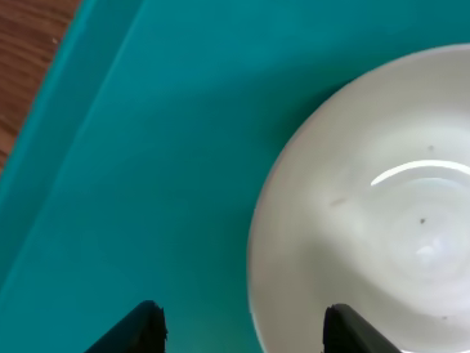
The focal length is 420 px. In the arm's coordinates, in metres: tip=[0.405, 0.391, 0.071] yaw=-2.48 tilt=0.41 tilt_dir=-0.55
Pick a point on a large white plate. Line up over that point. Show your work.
Large white plate: at (456, 214)
Going straight down, the gripper lands at: (270, 251)
Offset right in the picture ~ 0.068 m
Offset up in the picture ~ 0.017 m
Picture right, in the arm's axes = (cos(yaw), sin(yaw)) = (cos(-2.48), sin(-2.48)) = (-0.789, -0.614)
Picture up, in the arm's axes = (-sin(yaw), cos(yaw)) = (0.614, -0.789)
Move = offset right * picture right + offset up * picture up = 0.068 * (-0.789, -0.614) + 0.017 * (0.614, -0.789) = (-0.043, -0.055) m
Goal = tip + move = (0.405, 0.391) + (-0.043, -0.055) = (0.362, 0.336) m
Length of the move = sqrt((-0.043)**2 + (-0.055)**2) = 0.070 m
Lined up already (within 0.02 m)? 0.070 >= 0.02, so no
